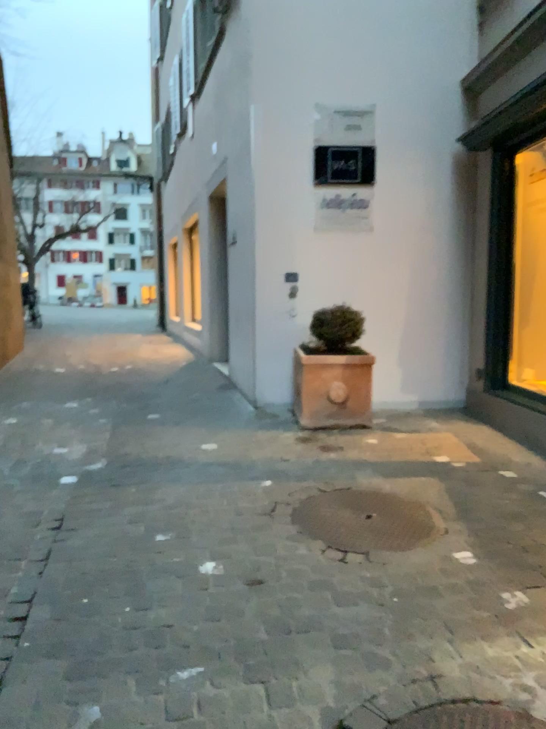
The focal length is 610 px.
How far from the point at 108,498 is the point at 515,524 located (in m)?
2.02

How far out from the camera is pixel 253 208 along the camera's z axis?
4.95 m

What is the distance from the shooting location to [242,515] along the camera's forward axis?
298cm

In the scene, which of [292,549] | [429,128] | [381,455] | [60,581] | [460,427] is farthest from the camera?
[429,128]

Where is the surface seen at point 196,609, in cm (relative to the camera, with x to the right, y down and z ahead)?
(-27, 90, 216)

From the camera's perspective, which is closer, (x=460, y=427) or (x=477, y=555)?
(x=477, y=555)

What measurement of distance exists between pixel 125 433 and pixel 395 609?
2.73 m

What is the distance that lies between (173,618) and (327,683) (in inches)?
23.6

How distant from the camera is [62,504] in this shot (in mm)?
3139

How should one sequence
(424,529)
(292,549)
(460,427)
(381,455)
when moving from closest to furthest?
(292,549), (424,529), (381,455), (460,427)

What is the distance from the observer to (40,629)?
2.07 meters

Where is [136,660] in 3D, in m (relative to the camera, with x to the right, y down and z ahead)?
(-0.42, 0.95, 1.89)

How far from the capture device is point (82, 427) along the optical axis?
179 inches

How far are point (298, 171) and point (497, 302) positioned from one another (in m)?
1.90

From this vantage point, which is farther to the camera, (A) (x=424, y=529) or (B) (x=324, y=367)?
(B) (x=324, y=367)

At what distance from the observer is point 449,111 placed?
495 cm

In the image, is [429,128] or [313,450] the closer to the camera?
[313,450]

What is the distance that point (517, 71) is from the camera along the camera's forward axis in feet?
13.2

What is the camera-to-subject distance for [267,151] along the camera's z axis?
16.3ft

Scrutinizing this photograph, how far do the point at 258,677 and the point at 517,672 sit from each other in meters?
0.78

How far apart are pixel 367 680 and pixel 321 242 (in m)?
3.71

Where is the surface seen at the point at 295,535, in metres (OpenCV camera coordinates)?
(0.11, 0.81, 2.76)

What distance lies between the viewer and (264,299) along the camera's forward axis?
4965mm
